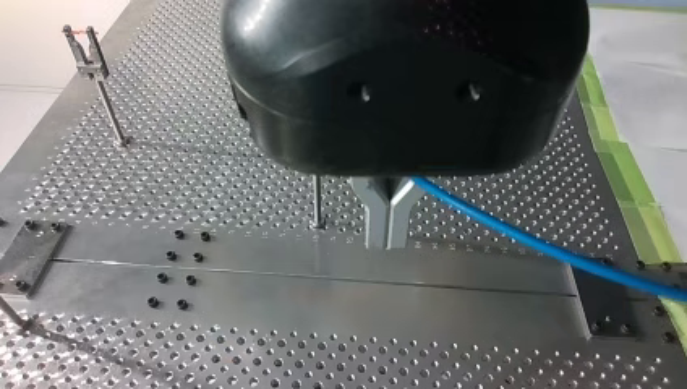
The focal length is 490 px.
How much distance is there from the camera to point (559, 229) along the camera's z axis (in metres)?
0.594

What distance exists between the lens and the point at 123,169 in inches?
25.36

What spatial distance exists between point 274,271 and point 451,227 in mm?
215

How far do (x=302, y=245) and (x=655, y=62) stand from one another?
0.716 m

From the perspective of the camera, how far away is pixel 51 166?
64.2 centimetres

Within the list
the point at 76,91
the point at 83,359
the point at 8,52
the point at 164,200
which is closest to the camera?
the point at 83,359

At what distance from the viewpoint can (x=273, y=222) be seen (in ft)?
1.939

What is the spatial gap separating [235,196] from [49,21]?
0.596m

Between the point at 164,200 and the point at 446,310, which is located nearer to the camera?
the point at 446,310

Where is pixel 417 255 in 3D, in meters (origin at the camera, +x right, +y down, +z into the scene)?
(0.078, 0.052, 0.563)

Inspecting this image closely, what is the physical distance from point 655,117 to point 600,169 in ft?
0.590

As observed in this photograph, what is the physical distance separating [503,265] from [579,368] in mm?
130

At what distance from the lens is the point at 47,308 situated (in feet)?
1.658

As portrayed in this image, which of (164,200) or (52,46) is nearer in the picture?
(164,200)

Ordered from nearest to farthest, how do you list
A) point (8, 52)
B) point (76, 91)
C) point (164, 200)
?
point (164, 200) → point (76, 91) → point (8, 52)

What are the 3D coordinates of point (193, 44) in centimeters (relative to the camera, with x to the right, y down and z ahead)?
(-26.7, -28.4, 85.0)

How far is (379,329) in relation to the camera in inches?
19.68

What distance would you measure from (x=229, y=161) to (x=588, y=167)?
1.591ft

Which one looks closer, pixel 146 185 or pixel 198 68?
pixel 146 185

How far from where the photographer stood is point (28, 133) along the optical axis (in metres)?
0.713

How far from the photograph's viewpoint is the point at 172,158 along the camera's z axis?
0.661 meters

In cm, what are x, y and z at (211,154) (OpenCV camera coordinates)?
(-18.7, -7.5, 66.8)

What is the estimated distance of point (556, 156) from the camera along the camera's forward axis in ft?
2.229
